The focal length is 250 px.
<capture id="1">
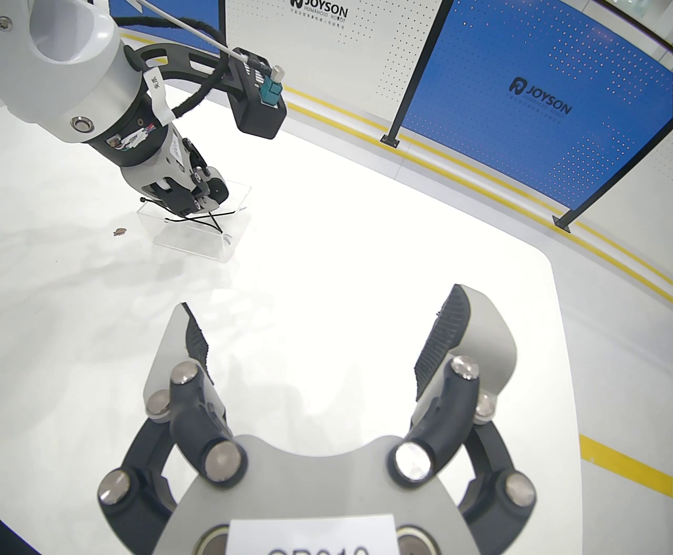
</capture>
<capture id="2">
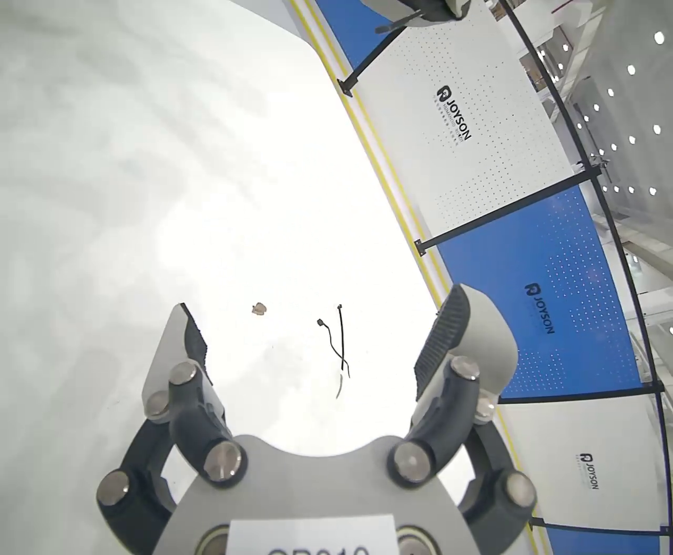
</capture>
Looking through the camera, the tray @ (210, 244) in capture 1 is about 30 centimeters away.
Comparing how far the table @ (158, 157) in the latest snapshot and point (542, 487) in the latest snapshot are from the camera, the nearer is the table @ (158, 157) in the latest snapshot.
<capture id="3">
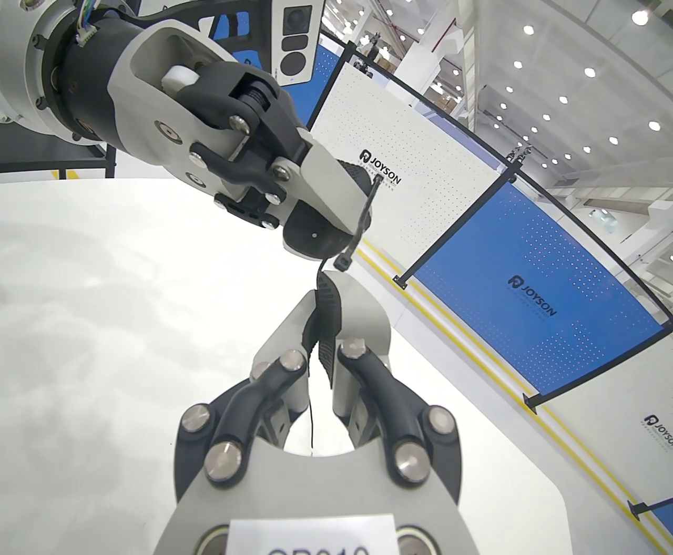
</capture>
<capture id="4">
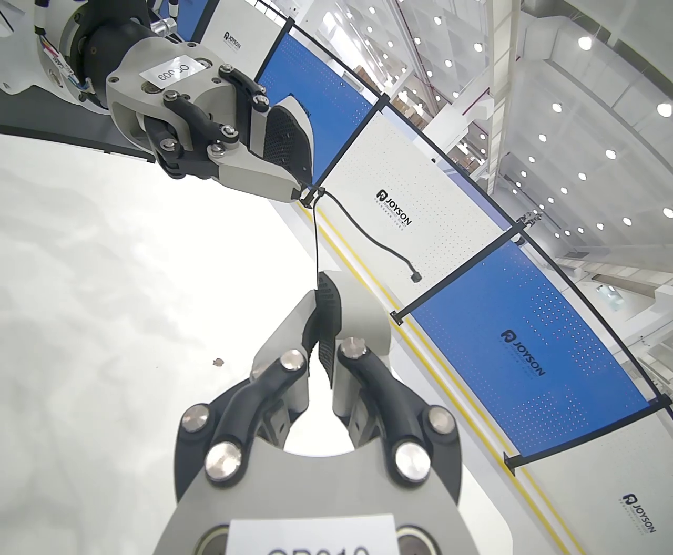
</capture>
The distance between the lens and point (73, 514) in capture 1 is 15 centimeters.
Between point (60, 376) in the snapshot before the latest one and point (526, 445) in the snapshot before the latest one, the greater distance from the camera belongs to point (526, 445) in the snapshot before the latest one.
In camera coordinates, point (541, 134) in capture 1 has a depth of 145 centimeters.
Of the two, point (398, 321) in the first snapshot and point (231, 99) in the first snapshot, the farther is point (398, 321) in the first snapshot.
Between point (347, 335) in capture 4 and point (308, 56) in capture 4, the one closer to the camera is point (347, 335) in capture 4.
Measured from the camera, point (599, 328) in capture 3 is 152 centimeters away.
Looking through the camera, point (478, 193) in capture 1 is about 179 centimeters away.
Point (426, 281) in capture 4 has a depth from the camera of 186 centimeters.
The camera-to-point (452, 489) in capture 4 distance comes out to 6 centimeters.
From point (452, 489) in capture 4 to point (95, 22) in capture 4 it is 28 centimeters.
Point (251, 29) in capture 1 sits 153 centimeters from the camera.
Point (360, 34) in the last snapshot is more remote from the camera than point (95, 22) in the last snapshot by 492 centimeters.
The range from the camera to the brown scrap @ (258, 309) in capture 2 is 22 centimeters.
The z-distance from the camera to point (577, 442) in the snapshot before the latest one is 182 centimeters.
